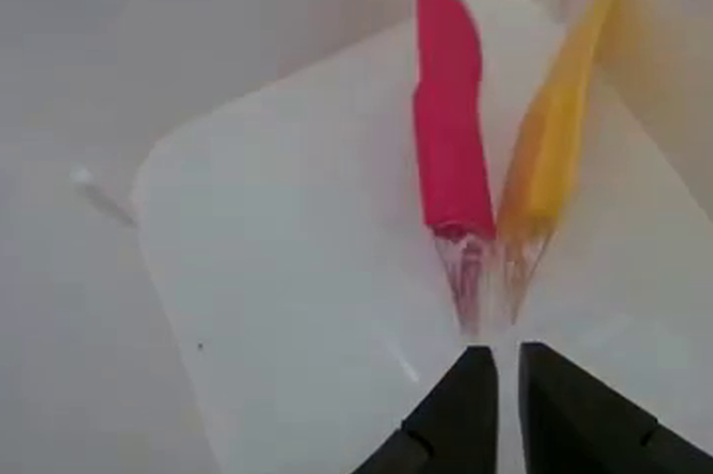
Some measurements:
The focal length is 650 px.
Query: To centre the white bin at column 106, row 135 in the shot, which way should the camera pan, right or left?
Result: left
Query: Suppose someone pokes the white bin at column 106, row 135 so it slides left in the picture; does it go away from the centre or toward the centre of the frame?
Result: away from the centre
